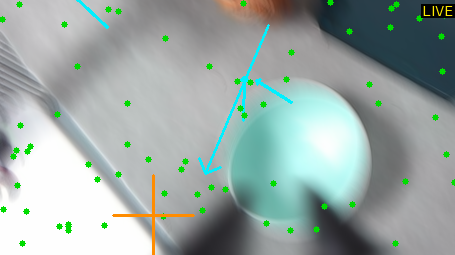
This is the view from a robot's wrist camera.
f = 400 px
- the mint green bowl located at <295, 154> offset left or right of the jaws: 18 millimeters to the right.
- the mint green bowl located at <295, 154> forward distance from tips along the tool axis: 229 millimeters.
